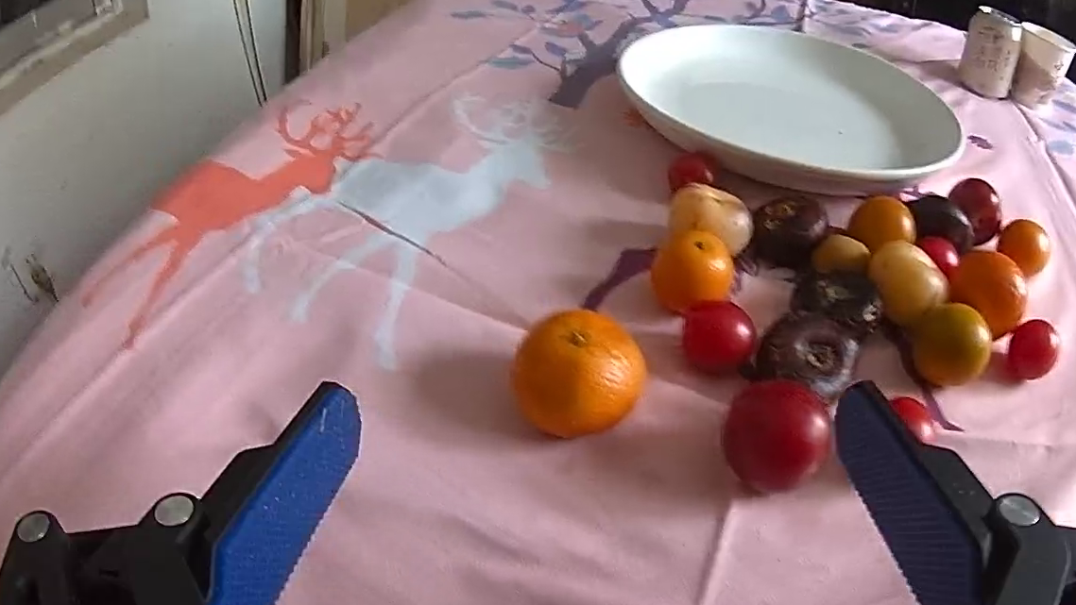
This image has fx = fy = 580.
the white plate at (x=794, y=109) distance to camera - 42.0 cm
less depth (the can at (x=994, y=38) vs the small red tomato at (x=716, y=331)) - the small red tomato
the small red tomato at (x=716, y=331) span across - 3.0 cm
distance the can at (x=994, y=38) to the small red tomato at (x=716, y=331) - 50.8 cm
